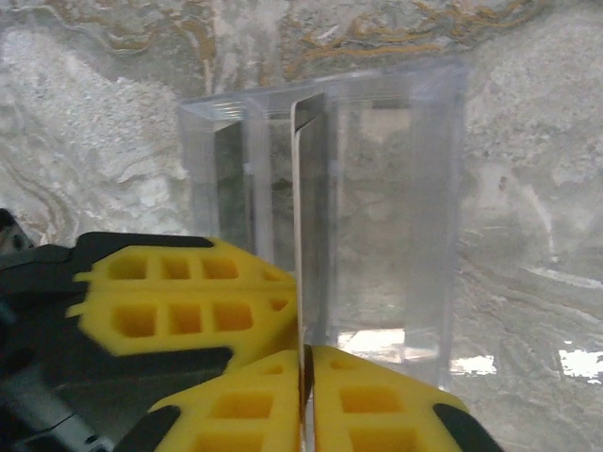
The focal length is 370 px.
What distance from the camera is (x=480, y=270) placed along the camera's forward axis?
0.149m

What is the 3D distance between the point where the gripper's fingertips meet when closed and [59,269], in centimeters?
6.8

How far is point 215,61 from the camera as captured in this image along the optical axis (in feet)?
0.590

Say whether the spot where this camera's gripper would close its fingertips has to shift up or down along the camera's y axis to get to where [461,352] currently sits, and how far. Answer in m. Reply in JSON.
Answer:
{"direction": "down", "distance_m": 0.019}

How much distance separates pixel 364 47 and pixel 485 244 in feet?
0.311

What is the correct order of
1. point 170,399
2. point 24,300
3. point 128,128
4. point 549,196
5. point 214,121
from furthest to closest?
point 128,128 > point 214,121 > point 549,196 > point 24,300 > point 170,399

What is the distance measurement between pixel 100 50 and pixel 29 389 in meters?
0.197

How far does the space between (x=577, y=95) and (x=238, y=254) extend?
129 mm

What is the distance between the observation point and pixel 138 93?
201 millimetres

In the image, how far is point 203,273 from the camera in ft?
0.352

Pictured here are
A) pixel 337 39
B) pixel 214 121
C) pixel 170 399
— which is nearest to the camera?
pixel 170 399

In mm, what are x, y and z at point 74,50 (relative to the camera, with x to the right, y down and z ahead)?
(-134, -103, 214)

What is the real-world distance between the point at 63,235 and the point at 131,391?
21.1cm

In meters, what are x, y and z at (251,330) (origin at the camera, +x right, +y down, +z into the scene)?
(-0.013, 0.027, 0.094)

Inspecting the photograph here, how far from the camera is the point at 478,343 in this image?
0.154m

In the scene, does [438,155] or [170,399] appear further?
[438,155]

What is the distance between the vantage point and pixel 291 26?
0.533ft

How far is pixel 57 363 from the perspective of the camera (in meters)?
0.074

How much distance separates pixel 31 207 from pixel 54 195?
27mm

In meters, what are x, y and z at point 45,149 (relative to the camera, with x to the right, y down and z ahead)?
(-0.168, -0.050, 0.237)

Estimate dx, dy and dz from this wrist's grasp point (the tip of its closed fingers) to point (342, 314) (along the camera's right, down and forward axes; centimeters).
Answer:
(1.8, 0.6, 8.3)

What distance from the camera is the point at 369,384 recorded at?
2.81 inches

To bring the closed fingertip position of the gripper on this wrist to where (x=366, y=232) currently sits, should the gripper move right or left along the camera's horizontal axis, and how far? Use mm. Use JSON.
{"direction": "right", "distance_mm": 28}

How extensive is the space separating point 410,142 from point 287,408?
4.71 inches

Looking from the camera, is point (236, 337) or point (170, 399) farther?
point (236, 337)

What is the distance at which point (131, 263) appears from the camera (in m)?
0.106
